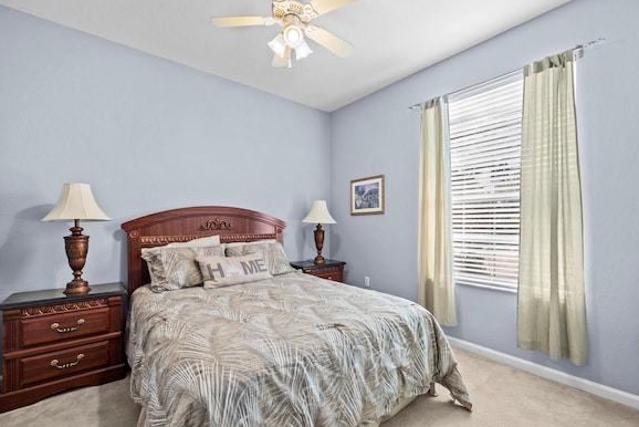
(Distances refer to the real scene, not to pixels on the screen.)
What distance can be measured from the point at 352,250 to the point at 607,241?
2521 mm

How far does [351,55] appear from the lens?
2.99 metres

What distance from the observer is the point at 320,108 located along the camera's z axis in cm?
435

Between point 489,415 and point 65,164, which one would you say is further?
point 65,164

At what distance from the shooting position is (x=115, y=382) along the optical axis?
232 cm

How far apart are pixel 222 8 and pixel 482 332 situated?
3.38 metres

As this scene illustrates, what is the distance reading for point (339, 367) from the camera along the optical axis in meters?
1.45

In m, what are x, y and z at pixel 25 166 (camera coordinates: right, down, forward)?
(-2.25, -0.36, 2.46)

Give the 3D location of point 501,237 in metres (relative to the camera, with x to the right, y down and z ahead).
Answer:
(1.55, 0.21, 2.59)

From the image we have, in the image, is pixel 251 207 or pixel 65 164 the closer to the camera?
pixel 65 164

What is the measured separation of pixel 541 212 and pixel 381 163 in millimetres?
1788

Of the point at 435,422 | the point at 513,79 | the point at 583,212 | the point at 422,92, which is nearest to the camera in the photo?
the point at 435,422

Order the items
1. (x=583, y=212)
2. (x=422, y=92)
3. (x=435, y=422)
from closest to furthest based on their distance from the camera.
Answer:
(x=435, y=422), (x=583, y=212), (x=422, y=92)

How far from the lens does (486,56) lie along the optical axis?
2.70m

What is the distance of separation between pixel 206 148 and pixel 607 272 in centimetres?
356

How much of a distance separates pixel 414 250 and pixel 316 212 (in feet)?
4.00

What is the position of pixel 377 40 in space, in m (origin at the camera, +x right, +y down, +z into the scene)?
(0.51, -1.50, 2.73)

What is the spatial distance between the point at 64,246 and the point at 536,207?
365 cm

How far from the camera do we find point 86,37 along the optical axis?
8.92 feet

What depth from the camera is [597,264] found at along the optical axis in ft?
6.75

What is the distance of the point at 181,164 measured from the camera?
125 inches

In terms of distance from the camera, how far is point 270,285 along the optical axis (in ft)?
8.34

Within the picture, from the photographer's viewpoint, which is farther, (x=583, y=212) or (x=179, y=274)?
(x=179, y=274)
